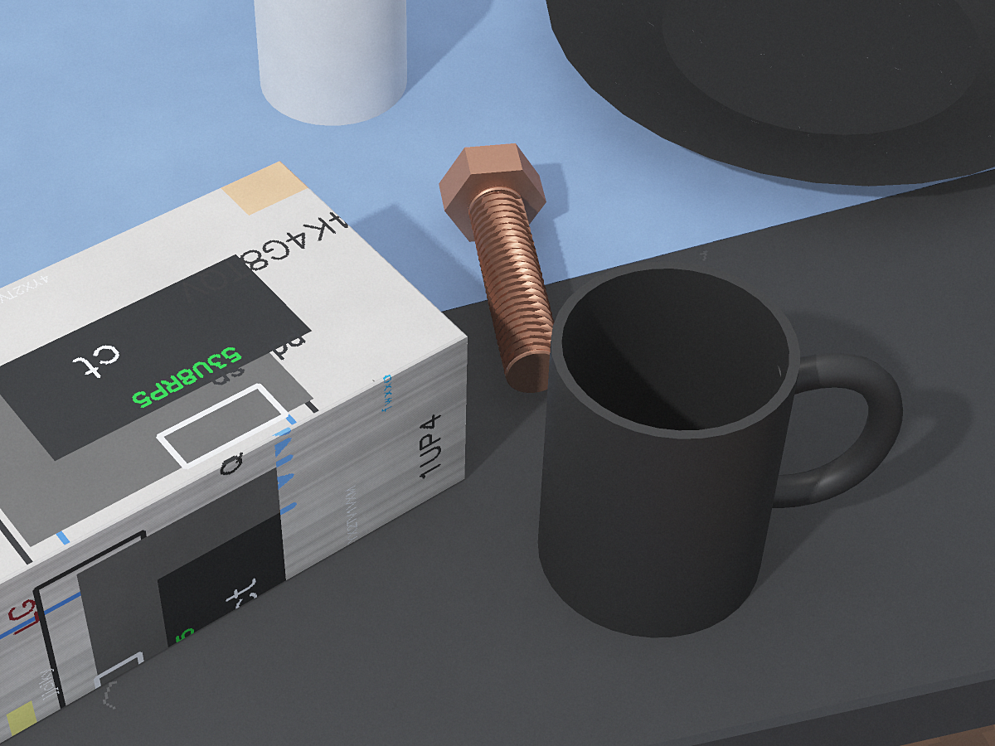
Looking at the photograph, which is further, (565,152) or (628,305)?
(565,152)

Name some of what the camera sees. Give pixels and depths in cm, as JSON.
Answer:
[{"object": "mug", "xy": [681, 494], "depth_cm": 52.9}]

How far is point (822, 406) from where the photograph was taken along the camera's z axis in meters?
0.642

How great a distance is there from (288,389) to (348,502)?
0.048 metres

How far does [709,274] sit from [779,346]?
2.9 centimetres

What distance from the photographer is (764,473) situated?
54.0 cm

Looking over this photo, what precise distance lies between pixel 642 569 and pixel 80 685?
0.530 feet

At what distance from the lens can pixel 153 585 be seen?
0.545 metres

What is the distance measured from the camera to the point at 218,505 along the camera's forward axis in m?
0.541

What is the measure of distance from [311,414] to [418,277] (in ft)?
0.470

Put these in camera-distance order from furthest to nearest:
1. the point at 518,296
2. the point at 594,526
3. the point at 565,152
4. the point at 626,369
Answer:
1. the point at 565,152
2. the point at 518,296
3. the point at 626,369
4. the point at 594,526

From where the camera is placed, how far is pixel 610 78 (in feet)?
2.405

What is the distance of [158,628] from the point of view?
55.8 cm

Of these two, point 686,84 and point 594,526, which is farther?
point 686,84

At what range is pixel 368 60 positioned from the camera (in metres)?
0.719

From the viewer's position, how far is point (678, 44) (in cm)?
76.9

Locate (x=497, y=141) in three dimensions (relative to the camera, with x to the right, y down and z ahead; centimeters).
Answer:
(0.0, -8.7, 73.1)

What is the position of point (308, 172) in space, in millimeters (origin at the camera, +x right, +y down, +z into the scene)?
(-69, -73, 716)
